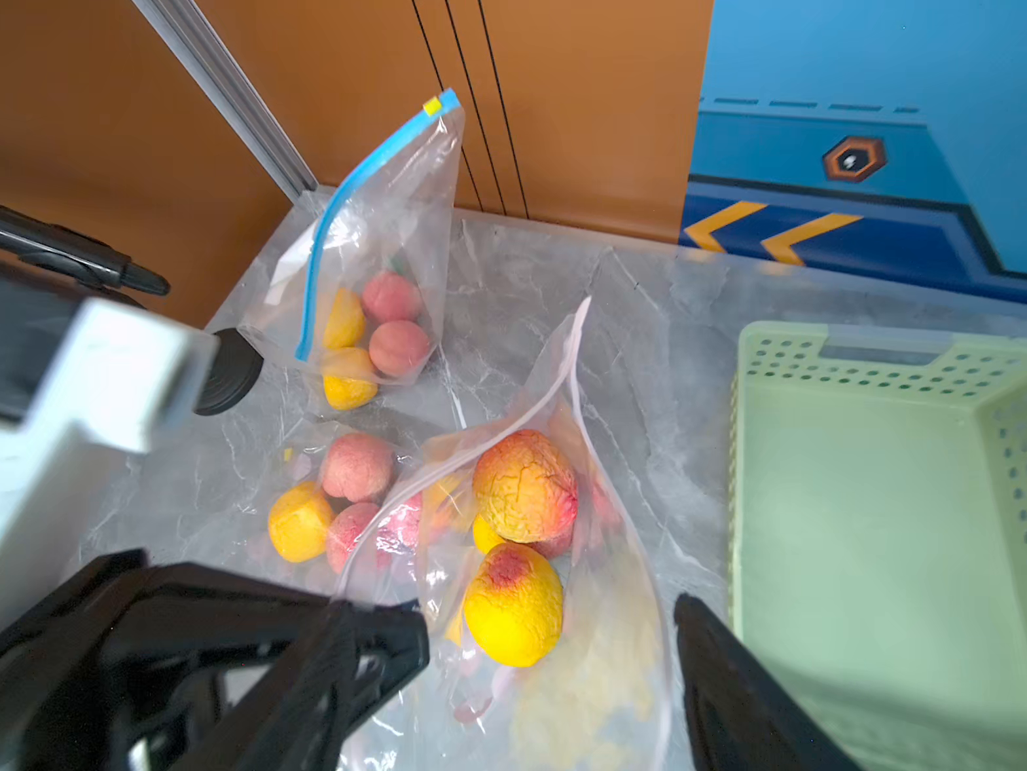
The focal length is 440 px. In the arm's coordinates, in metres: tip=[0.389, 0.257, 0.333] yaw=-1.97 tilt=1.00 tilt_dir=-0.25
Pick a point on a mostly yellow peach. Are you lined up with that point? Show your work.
Mostly yellow peach: pixel (512, 605)
Where the gripper would land, going straight down: (599, 638)
Error right in the image ≈ -0.044 m
Error up in the image ≈ 0.015 m
Image right, in the arm's axes = (cos(yaw), sin(yaw)) = (cos(-1.97), sin(-1.97)) = (-0.389, -0.921)
Image up, in the arm's axes = (-sin(yaw), cos(yaw)) = (0.921, -0.389)
Move = error right × image right + error up × image up = -0.044 × (-0.389, -0.921) + 0.015 × (0.921, -0.389) = (0.031, 0.035) m
Goal = tip + move = (0.389, 0.257) + (0.031, 0.035) = (0.420, 0.292) m
Length of the move = √(0.031² + 0.035²) = 0.047 m
Lined up (within 0.02 m)? 0.047 ≥ 0.02, so no
